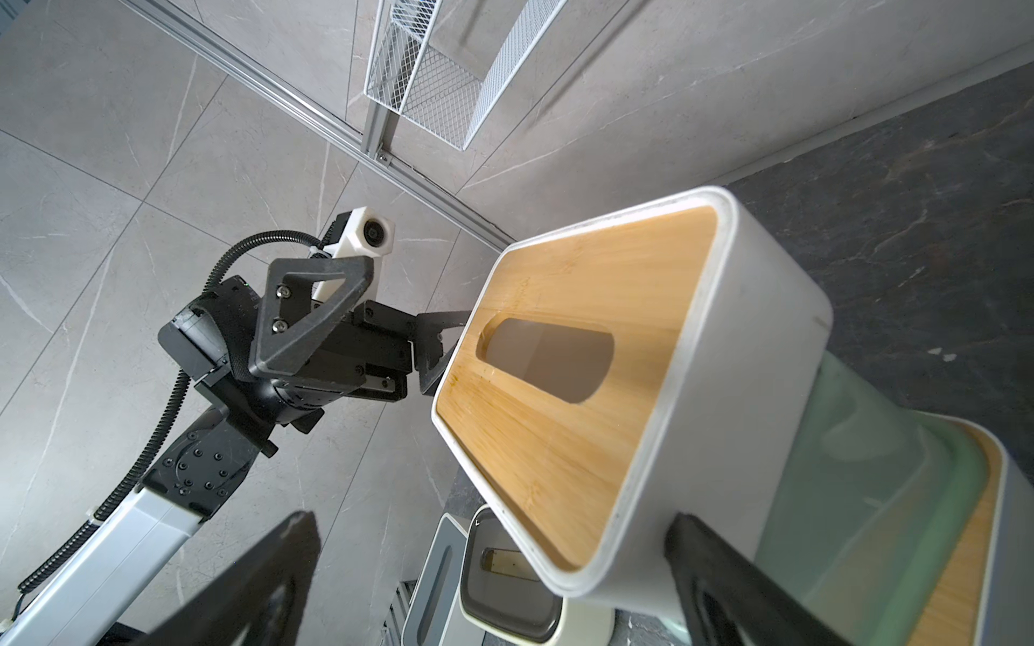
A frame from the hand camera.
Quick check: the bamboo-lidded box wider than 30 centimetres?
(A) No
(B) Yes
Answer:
(A) No
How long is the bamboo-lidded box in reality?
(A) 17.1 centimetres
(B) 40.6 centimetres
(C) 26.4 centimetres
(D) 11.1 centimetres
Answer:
(A) 17.1 centimetres
